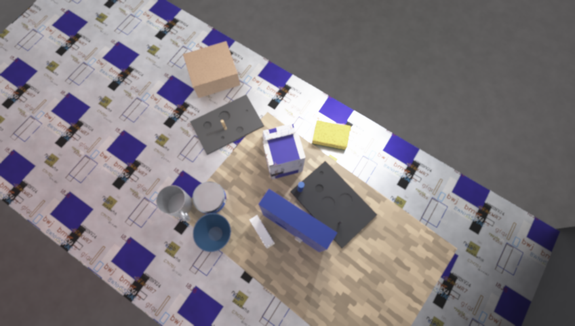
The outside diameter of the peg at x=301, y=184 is 1.6 cm.
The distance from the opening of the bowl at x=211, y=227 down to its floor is 4.4 cm.
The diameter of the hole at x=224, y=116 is 3.4 cm.
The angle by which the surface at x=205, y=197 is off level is 0°.
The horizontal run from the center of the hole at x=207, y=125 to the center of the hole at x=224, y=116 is 5.6 cm.
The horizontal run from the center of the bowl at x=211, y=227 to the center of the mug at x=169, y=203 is 12.8 cm.
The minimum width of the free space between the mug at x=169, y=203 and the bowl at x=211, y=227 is 1.9 cm.
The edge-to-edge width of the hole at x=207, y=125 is 2.4 cm.
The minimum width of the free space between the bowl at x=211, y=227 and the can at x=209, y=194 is 1.1 cm.
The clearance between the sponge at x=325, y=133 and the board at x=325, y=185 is 4.5 cm.
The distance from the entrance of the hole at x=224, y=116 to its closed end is 0.7 cm.
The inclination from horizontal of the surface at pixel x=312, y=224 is 0°.
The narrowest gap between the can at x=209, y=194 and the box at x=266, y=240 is 8.7 cm.
